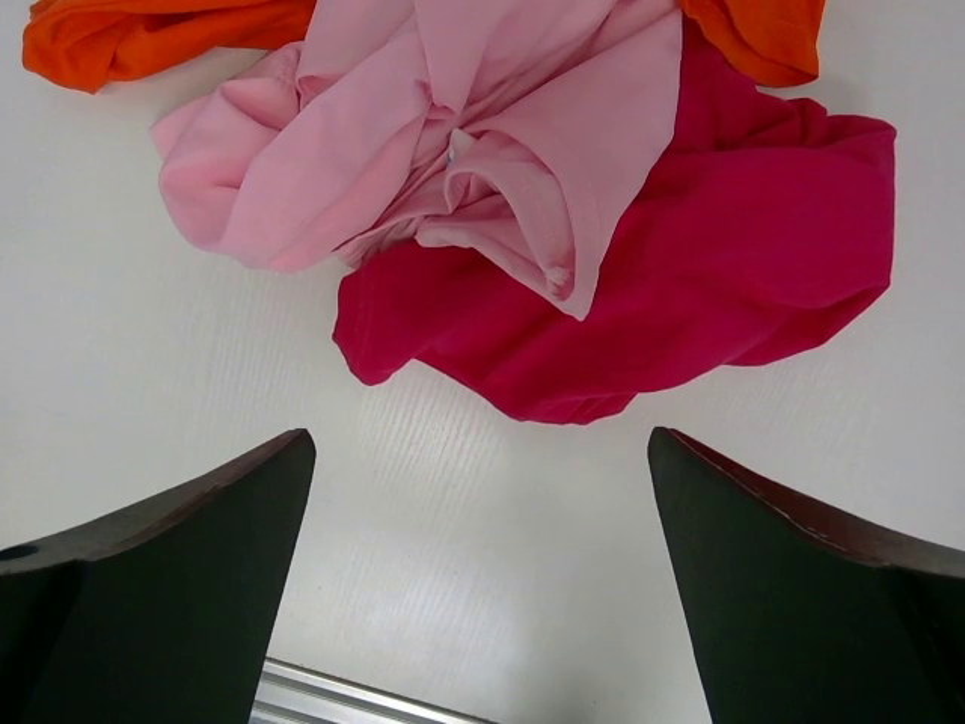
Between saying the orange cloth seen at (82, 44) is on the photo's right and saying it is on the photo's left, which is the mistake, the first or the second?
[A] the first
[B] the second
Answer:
[A] the first
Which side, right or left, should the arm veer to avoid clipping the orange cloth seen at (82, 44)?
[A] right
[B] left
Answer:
[A] right
